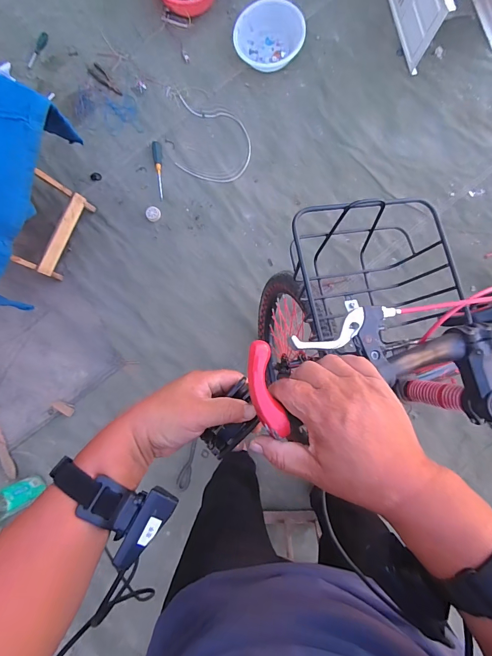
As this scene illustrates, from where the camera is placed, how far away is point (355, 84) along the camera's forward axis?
1.189 metres

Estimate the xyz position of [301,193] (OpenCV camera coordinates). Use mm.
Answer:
(194, -472, 1207)

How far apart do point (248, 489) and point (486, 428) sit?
32.71 inches

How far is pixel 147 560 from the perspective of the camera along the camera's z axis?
1153mm

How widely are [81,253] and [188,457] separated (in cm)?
80.8

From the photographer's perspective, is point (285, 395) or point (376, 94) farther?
point (376, 94)

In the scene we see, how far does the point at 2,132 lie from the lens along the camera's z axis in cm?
75.0

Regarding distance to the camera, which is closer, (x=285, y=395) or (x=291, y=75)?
(x=285, y=395)

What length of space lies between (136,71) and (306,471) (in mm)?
1458

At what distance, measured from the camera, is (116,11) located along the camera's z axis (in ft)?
3.954

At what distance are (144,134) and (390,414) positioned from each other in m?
1.307

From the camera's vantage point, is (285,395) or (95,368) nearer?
(285,395)

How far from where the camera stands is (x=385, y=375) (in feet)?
1.076

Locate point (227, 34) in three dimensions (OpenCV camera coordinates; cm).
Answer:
(-6.5, -103.2, 120.7)

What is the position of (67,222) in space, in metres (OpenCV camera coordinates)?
(-0.595, -0.351, 1.148)

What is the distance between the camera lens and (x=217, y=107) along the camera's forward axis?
1214 mm

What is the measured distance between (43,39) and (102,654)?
2159 millimetres

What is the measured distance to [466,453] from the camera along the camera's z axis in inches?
42.84

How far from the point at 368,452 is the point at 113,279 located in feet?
3.735

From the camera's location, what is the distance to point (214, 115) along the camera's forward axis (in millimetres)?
1217

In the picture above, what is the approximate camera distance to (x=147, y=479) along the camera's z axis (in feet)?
3.706
